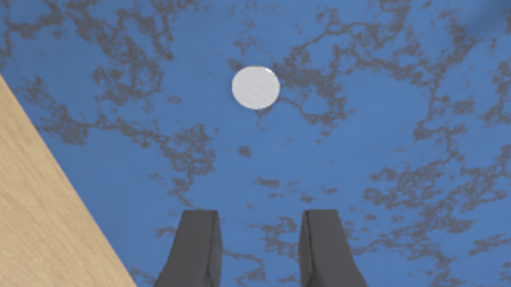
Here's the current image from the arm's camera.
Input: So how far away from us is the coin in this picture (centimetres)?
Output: 18.5 centimetres
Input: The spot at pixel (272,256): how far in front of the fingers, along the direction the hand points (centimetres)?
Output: 9.3 centimetres
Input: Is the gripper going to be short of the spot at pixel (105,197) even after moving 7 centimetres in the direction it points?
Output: yep
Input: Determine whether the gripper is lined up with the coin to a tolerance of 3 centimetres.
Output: yep
